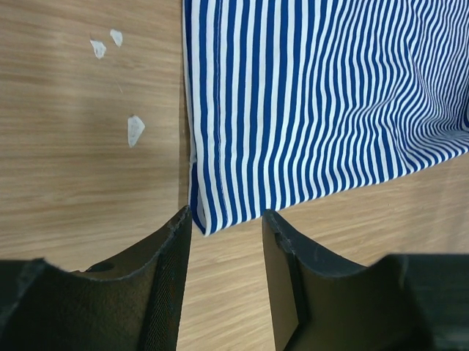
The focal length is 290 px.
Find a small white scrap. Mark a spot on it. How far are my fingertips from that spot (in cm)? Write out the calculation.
Where the fingertips would meet: pixel (228, 212), depth ≈ 14.9 cm
Small white scrap: pixel (135, 124), depth ≈ 15.1 cm
Ahead = object depth − fingertip depth = 15.1 − 14.9 = 0.2 cm
Right of the fingertips ≈ -4.9 cm
Down from the fingertips ≈ -4.6 cm
Straight-line distance = √(ahead² + right² + down²) = √(0.2² + (-4.9)² + (-4.6)²) = 6.7 cm
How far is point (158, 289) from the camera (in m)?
0.075
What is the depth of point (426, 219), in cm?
40.5
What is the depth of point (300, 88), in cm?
20.7
